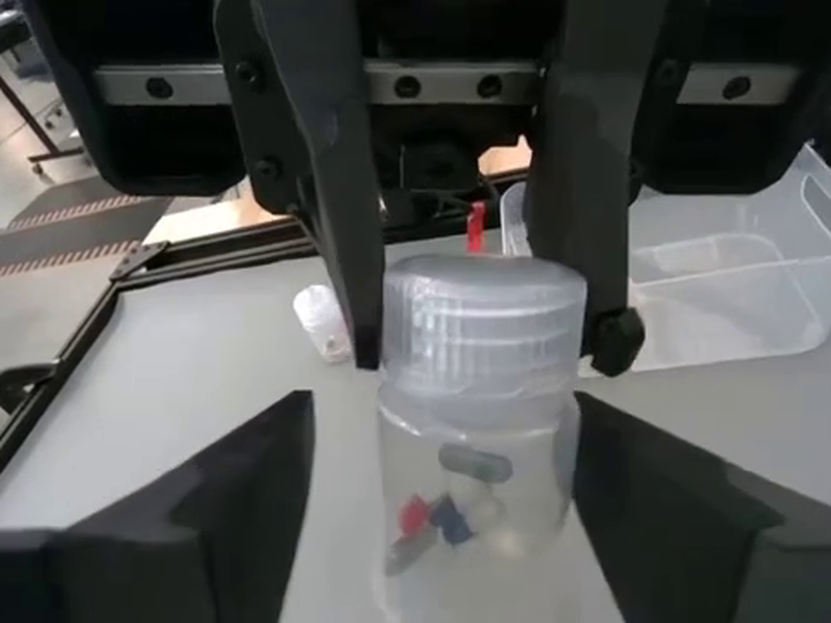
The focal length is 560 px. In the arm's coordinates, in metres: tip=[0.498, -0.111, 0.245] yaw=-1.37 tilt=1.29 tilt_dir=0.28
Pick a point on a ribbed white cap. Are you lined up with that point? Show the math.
Ribbed white cap: at (483, 312)
Where the gripper would land, going straight down: (439, 413)
Gap right in the picture ~ 0.012 m
Gap up in the picture ~ -0.007 m (measured in the arm's xy plane; from this camera angle, the point appears above the landing spot)
Picture right, in the arm's axes = (cos(yaw), sin(yaw)) = (cos(-1.37), sin(-1.37)) = (0.199, -0.980)
Picture up, in the arm's axes = (-sin(yaw), cos(yaw)) = (0.980, 0.199)
Move = gap right * picture right + gap up * picture up = 0.012 * (0.199, -0.980) + (-0.007) * (0.980, 0.199) = (-0.004, -0.013) m
Target = tip + move = (0.498, -0.111) + (-0.004, -0.013) = (0.494, -0.124) m
Length of the move = sqrt((-0.004)**2 + (-0.013)**2) = 0.014 m
Lined up (within 0.02 m)? 0.014 < 0.02, so yes
